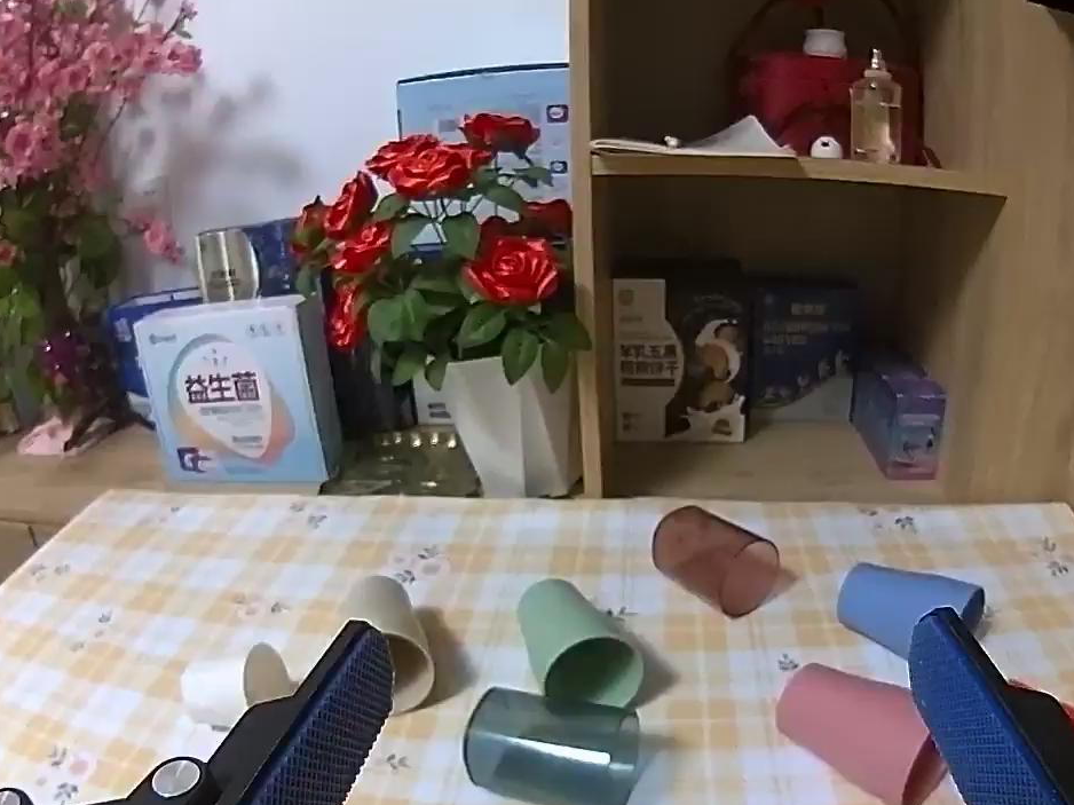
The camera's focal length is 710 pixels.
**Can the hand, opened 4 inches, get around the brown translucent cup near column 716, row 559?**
yes

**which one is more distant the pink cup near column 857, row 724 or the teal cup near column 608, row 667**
teal cup

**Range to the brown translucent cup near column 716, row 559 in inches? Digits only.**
22.1

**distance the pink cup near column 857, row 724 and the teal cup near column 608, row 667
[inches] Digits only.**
7.2

